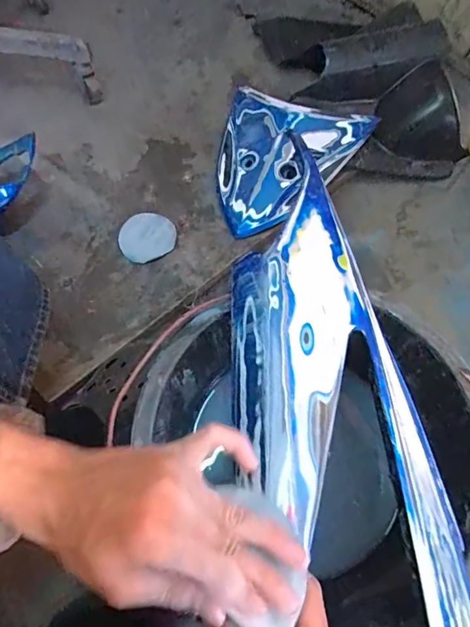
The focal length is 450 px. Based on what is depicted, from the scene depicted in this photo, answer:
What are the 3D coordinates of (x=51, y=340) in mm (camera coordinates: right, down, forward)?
(-273, 40, 674)

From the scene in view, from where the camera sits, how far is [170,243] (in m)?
0.746

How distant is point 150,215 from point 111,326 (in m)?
0.209

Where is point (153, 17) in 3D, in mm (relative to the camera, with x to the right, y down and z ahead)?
(-182, -663, 1012)

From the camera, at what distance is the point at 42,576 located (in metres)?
0.558

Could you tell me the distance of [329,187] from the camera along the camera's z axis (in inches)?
31.83

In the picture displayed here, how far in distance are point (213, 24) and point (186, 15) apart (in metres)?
0.066

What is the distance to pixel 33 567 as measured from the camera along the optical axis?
1.836 feet

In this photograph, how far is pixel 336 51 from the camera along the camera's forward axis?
842mm

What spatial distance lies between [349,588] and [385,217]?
58.9cm

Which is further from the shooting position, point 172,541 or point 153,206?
point 153,206

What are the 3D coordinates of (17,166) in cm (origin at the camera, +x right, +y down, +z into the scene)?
(-35.9, -24.3, 74.6)

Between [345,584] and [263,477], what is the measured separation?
0.263 m

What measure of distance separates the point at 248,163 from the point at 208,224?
0.444ft

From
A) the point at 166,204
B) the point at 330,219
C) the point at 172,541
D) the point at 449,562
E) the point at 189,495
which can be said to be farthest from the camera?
the point at 166,204

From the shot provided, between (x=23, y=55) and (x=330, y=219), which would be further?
(x=23, y=55)

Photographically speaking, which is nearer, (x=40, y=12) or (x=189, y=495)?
(x=189, y=495)

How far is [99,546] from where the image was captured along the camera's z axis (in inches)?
9.81

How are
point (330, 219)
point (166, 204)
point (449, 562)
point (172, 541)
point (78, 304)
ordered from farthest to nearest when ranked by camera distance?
point (166, 204) > point (78, 304) > point (330, 219) > point (449, 562) > point (172, 541)

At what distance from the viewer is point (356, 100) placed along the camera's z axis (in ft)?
2.810

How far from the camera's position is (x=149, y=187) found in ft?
2.618

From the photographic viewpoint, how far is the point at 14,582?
1.797 ft

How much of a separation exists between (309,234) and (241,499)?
24.0cm
